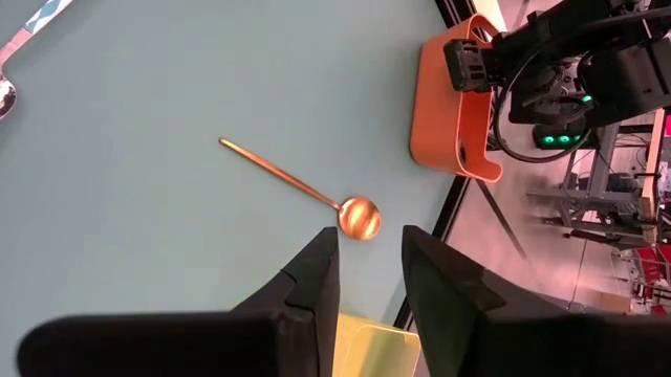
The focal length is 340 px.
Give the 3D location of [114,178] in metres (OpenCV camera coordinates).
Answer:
(-0.156, -0.006, 0.241)

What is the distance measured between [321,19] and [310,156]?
0.476 ft

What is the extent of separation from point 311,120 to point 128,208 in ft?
0.616

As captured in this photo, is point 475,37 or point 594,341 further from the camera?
point 475,37

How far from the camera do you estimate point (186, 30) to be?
0.878 feet

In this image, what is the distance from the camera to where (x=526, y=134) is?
10.384 ft

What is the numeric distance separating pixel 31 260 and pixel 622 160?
4.084 m

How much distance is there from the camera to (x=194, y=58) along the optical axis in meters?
0.273

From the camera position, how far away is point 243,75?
11.91 inches

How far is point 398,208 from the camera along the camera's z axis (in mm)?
466

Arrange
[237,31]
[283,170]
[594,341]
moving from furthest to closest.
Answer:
[283,170]
[237,31]
[594,341]

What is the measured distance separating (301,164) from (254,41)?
12.4 centimetres

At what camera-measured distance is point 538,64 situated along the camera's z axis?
0.361m

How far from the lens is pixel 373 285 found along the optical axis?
0.439 m

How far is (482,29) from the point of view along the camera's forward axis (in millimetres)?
473

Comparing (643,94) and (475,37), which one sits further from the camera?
(475,37)

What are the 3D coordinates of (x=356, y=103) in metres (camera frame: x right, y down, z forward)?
(0.027, -0.098, 0.399)

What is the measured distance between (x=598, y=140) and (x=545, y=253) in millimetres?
1322

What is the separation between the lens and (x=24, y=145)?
0.208m

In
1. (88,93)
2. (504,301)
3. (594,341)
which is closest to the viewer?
(594,341)

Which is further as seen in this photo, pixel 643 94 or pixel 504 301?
pixel 643 94

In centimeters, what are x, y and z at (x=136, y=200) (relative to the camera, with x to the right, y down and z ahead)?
(-14.6, 1.0, 25.1)

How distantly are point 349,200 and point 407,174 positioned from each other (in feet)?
0.397
